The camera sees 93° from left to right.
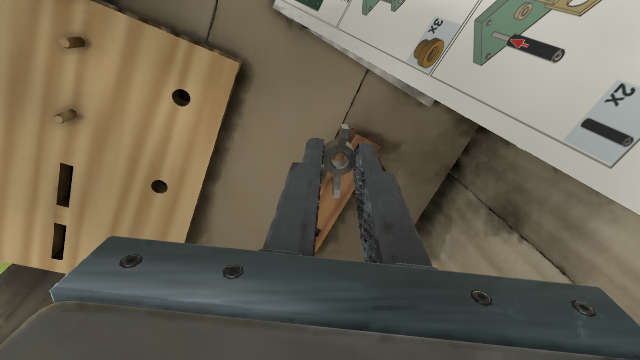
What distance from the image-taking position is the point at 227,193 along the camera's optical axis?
362mm

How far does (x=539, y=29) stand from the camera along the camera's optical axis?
0.13 metres

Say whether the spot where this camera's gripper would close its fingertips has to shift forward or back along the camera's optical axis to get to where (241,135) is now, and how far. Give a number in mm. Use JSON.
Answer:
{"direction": "forward", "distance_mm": 125}

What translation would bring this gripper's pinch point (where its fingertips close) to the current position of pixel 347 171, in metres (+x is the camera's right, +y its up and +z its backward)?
(0.006, -0.010, 0.001)

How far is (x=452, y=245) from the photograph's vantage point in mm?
375

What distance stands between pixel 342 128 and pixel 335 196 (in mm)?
47

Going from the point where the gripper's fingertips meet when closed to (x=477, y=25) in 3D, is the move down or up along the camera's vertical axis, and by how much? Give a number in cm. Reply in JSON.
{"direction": "up", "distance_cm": 6.0}

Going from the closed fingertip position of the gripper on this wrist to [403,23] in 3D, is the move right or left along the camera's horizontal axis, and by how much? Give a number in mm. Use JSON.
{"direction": "right", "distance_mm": 36}

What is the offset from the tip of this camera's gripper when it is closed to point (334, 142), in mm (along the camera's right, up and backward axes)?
(-3, 9, 5)

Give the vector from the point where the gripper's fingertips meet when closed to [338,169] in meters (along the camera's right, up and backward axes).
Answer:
(-0.001, -0.008, 0.002)

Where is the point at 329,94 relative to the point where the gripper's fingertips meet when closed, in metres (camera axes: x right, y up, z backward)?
(-0.003, 0.075, -0.116)

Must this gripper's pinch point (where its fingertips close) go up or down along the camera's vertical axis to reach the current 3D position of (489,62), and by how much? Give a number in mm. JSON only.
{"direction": "up", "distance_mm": 40}

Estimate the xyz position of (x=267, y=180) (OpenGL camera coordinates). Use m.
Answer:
(-0.062, -0.001, -0.360)

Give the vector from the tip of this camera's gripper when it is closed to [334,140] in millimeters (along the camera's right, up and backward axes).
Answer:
(-3, 11, 1)

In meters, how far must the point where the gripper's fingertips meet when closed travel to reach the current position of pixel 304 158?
0.04

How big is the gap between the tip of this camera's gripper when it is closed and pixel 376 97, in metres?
0.15

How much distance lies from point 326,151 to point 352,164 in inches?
0.78

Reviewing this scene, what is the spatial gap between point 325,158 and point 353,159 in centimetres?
1.9

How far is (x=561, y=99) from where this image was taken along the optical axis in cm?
12.3

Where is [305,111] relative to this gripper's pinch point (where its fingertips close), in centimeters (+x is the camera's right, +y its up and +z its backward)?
(-2.9, 5.8, -12.1)
